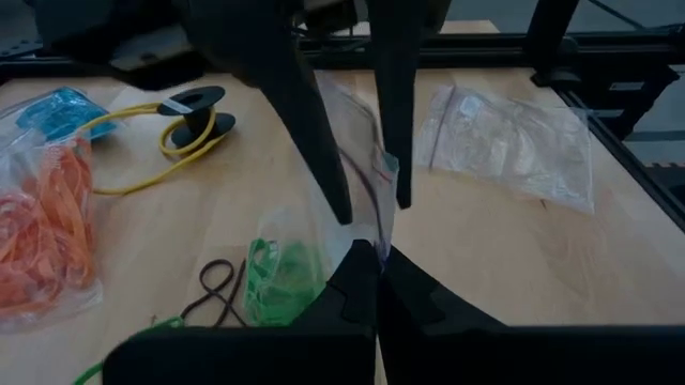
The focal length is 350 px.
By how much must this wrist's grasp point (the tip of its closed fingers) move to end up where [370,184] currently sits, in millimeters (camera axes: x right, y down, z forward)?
(-1, -23, 9)

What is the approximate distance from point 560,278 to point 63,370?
0.320m

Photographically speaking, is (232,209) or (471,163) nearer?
(232,209)

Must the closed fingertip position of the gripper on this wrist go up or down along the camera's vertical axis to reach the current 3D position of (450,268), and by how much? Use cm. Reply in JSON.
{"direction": "down", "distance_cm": 3.3}

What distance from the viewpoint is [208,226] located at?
0.278m

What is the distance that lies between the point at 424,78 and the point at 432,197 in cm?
21.9

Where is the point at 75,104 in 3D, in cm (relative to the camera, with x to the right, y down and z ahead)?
(-27.7, -9.4, 35.2)

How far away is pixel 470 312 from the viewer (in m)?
0.063

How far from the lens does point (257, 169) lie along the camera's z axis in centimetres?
32.7

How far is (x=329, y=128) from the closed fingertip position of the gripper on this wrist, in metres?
0.044

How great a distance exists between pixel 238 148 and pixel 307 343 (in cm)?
33.9

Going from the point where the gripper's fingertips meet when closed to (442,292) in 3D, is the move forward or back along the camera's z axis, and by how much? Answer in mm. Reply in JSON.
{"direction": "back", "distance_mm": 39}

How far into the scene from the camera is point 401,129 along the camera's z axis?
0.112 m

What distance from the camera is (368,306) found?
2.60 inches

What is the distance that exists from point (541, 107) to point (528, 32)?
0.130 meters

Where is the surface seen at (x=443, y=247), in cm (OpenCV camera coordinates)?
(7.4, 3.9, 26.0)

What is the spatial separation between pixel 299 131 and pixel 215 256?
178mm

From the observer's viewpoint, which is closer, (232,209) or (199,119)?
(232,209)

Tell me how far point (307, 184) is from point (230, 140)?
0.110 meters

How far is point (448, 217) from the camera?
28.1 centimetres

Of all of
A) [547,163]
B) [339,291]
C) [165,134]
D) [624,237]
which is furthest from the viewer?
[165,134]

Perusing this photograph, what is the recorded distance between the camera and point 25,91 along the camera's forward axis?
0.441 metres

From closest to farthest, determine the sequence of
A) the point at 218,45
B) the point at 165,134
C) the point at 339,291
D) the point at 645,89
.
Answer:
1. the point at 339,291
2. the point at 218,45
3. the point at 165,134
4. the point at 645,89

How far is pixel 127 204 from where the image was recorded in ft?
0.972

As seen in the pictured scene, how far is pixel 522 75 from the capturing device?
1.493 ft

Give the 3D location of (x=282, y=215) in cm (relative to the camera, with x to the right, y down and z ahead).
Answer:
(-5.1, 1.7, 28.4)

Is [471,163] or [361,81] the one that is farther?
[361,81]
